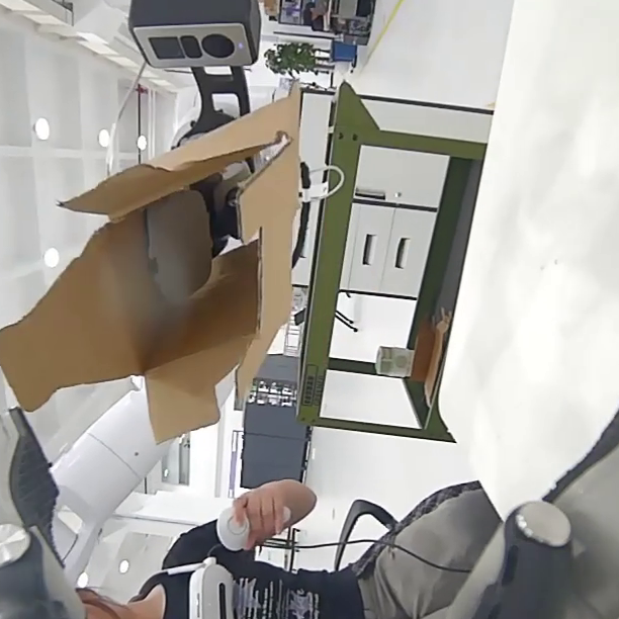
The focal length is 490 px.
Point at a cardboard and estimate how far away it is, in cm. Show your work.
Pixel: (103, 322)
Edges: (123, 172), (221, 379)
Size in the image = √((221 - 123)² + (379 - 172)²) = 229 px
Real size ≈ 9.5 cm
Distance = focal length · real size / size in the image = 490 · 9.5 / 229 = 20.3 cm
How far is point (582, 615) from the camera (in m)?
0.075
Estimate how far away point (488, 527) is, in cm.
76.7
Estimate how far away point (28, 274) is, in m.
5.477
